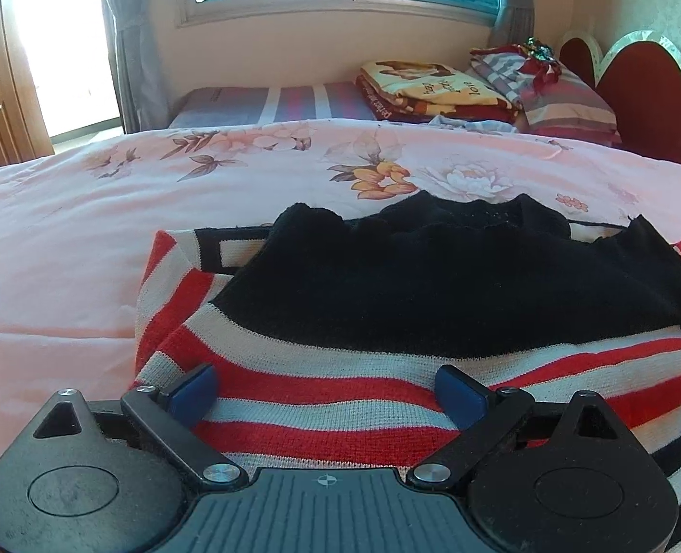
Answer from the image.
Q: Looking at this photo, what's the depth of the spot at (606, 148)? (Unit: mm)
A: 416 mm
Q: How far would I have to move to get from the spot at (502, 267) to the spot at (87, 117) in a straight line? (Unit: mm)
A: 3678 mm
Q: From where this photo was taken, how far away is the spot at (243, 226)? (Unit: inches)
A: 10 in
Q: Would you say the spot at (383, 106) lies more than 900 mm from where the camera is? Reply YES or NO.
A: YES
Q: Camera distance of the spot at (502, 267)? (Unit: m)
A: 0.21 m
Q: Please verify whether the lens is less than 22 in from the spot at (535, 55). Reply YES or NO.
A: NO
